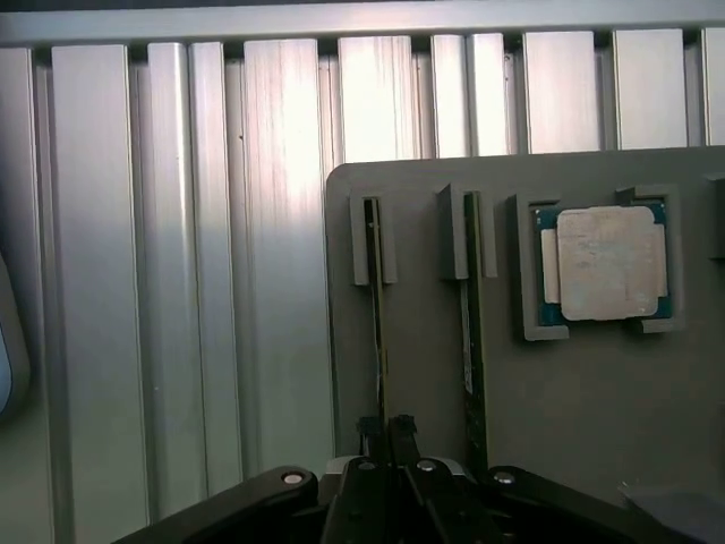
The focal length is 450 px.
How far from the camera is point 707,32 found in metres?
0.20

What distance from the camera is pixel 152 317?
0.19 meters

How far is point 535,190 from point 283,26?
0.13 m

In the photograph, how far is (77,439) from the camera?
7.24 inches

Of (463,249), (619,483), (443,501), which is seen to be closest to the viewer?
(443,501)

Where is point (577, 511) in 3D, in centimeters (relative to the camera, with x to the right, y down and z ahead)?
(4.2, 4.5, 8.5)

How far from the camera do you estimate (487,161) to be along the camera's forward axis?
0.18 meters

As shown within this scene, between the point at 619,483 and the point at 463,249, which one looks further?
the point at 619,483

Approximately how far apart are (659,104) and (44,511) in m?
0.31

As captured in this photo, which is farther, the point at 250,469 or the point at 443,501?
the point at 250,469

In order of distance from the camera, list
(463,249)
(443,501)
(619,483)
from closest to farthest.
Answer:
(443,501) < (463,249) < (619,483)

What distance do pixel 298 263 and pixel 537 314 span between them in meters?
0.10

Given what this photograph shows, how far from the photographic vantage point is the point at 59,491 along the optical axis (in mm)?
183

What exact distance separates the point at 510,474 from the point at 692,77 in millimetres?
198

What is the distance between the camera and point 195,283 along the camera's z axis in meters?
0.19

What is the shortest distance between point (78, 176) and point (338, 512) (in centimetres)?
17.7

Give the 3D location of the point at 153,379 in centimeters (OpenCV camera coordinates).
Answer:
(-8.7, 4.3, 18.7)

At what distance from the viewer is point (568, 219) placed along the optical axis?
0.558 feet

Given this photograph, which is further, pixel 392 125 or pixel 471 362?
pixel 392 125

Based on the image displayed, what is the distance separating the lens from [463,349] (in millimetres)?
177

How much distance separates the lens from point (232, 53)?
193 mm

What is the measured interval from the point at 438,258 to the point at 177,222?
11.1 cm

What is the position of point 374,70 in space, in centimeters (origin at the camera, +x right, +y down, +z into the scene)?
(0.6, -8.9, 19.1)
